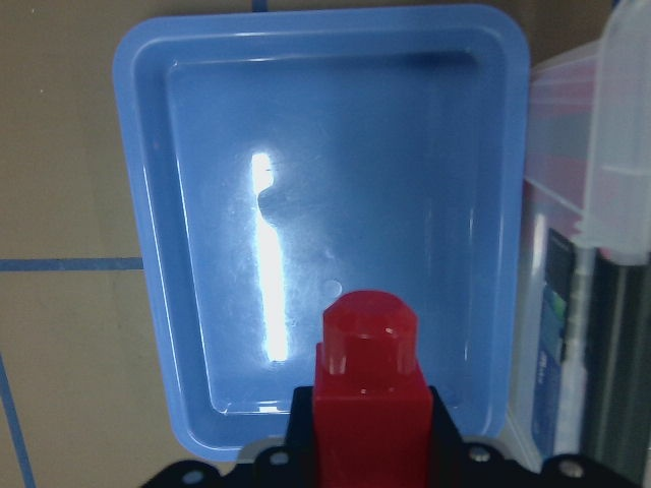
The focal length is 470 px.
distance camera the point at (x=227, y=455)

38.0 centimetres

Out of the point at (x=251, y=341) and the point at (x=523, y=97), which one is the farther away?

the point at (x=251, y=341)

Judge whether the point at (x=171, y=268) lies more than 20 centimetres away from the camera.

yes

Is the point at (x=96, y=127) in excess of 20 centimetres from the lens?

yes

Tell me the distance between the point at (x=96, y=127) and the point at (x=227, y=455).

27.0 centimetres

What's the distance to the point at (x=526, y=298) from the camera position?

36.6 centimetres

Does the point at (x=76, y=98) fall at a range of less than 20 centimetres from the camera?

no

